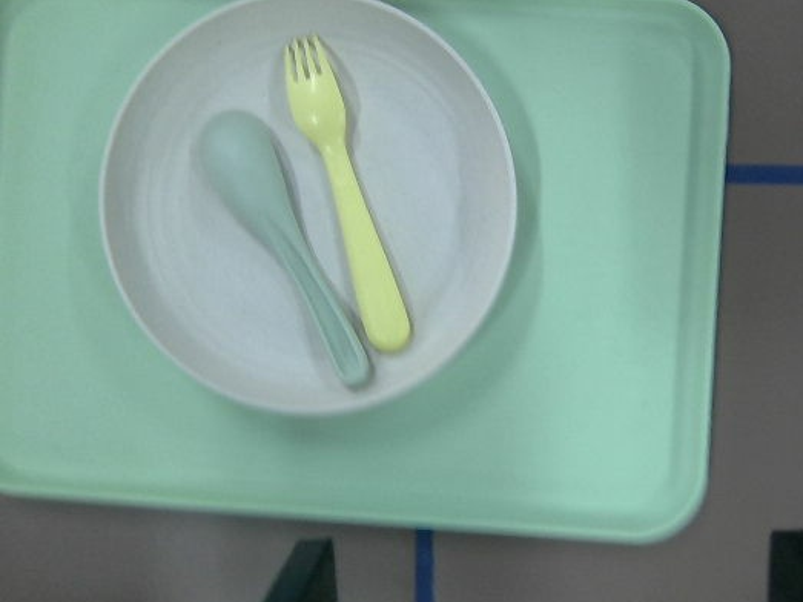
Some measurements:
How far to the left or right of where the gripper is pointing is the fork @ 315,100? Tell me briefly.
Looks like 102 mm left.
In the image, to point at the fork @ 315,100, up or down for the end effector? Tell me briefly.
Should be up.
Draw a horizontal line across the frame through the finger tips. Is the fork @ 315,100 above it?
Yes.
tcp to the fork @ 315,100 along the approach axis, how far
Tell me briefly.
That'd be 205 mm.
